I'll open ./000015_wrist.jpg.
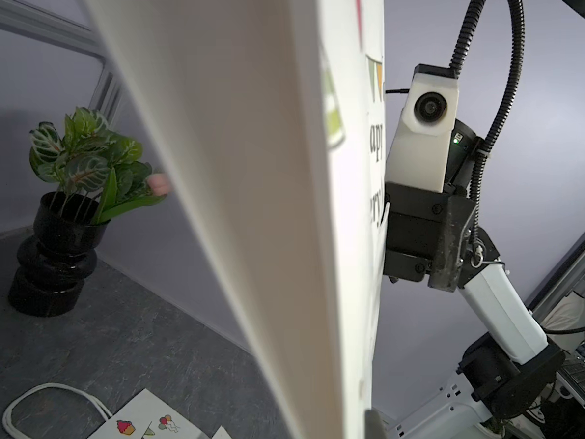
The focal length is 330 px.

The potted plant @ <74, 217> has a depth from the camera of 0.60 m.
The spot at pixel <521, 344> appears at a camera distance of 0.37 m.
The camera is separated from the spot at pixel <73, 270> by 0.61 m.
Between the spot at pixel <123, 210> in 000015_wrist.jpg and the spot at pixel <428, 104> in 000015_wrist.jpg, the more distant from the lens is the spot at pixel <123, 210> in 000015_wrist.jpg.
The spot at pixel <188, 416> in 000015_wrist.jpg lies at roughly 0.58 m from the camera.
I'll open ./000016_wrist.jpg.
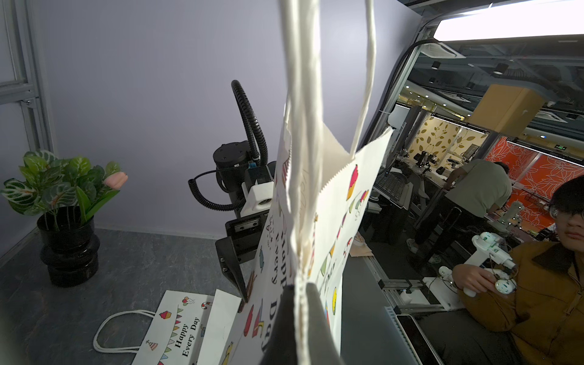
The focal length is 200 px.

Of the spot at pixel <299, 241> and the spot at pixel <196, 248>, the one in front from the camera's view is the spot at pixel <299, 241>.
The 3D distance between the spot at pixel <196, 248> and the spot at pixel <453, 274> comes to 1.06 m.
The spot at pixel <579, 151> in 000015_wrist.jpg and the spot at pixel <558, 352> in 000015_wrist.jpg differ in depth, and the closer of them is the spot at pixel <558, 352> in 000015_wrist.jpg.
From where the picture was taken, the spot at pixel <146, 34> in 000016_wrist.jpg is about 0.54 m away.
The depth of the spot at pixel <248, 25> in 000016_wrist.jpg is 0.58 m.
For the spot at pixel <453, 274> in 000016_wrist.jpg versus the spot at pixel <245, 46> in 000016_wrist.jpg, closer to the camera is the spot at pixel <245, 46> in 000016_wrist.jpg.
